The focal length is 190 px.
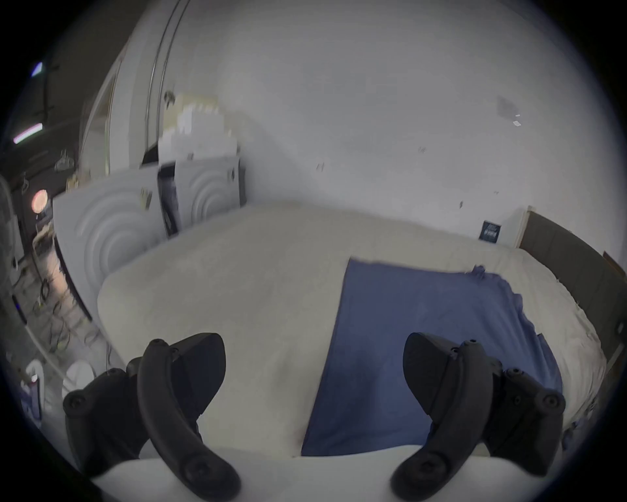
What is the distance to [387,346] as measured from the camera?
0.308 meters

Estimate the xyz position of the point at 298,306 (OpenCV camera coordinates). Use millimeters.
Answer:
(-33, 123, 403)

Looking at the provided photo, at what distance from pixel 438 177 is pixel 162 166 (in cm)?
161.3

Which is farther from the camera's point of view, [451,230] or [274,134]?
[274,134]

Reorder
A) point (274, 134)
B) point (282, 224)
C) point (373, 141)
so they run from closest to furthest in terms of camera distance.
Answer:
point (282, 224), point (373, 141), point (274, 134)

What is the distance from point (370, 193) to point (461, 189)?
0.634 m

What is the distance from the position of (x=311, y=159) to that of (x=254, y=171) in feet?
1.562

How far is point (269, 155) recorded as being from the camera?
123.6cm

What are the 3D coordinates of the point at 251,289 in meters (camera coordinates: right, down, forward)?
(-0.157, 0.095, 0.446)

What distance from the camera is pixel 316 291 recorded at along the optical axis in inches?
17.79

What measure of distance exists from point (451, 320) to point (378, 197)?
94.1 centimetres

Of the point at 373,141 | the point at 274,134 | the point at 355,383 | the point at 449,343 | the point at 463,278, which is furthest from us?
the point at 274,134

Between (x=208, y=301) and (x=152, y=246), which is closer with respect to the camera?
(x=208, y=301)

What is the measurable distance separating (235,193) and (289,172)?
16.63 inches

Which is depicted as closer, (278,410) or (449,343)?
(449,343)

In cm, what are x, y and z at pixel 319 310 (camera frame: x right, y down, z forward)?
(1.2, 12.9, 39.6)

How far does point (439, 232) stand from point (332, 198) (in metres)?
0.725

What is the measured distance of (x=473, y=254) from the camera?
680mm

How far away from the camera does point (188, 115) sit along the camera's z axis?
0.718 meters

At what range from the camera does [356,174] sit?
111.7 centimetres

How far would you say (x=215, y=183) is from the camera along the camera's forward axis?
1.035m

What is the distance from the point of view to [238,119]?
1.169m

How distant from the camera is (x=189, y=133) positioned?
758 millimetres
